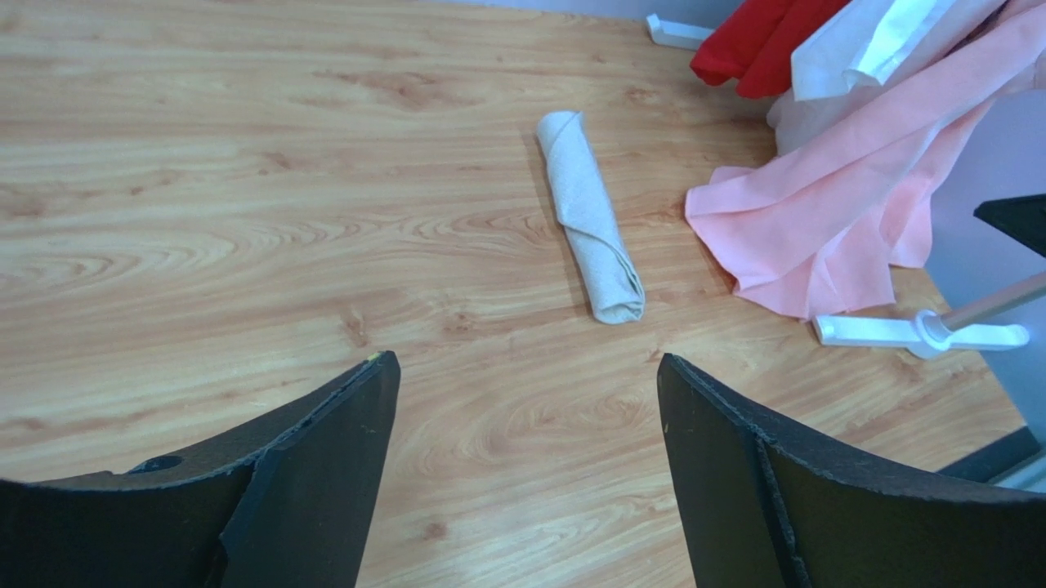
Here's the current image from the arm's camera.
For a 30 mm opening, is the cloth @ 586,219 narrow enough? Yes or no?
no
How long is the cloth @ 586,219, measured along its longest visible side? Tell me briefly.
About 237 mm, I think.
